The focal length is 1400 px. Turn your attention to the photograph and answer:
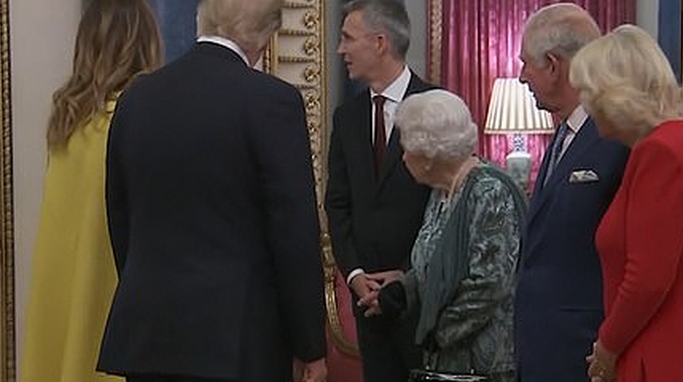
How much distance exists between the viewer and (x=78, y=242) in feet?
12.2

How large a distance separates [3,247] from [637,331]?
2351 millimetres

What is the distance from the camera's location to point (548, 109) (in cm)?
325

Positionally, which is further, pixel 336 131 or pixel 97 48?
pixel 336 131

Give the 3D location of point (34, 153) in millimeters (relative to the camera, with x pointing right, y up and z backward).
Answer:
(-984, 120, -4471)

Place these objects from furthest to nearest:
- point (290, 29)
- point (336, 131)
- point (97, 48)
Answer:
point (290, 29) > point (336, 131) > point (97, 48)

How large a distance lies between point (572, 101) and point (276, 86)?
2.27ft

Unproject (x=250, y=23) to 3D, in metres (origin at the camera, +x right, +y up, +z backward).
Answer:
(-0.20, 0.37, -3.10)

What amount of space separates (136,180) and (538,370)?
3.19 feet

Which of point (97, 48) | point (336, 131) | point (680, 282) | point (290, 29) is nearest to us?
point (680, 282)

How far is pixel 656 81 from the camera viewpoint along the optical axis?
9.48 ft

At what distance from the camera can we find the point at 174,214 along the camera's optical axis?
3.00 meters

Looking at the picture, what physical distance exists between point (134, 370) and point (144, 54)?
3.13ft

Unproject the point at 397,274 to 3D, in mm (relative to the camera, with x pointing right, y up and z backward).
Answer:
(159, -239, -4002)

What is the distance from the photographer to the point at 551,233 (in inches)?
120

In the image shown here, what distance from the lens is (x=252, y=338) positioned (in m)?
3.00

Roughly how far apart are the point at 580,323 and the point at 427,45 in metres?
4.07

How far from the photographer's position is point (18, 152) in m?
4.45

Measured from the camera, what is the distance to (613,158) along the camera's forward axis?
118 inches

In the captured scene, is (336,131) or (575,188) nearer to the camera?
(575,188)

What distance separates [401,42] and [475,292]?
97 cm

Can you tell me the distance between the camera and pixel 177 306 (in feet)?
9.82

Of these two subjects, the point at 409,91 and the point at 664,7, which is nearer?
the point at 409,91
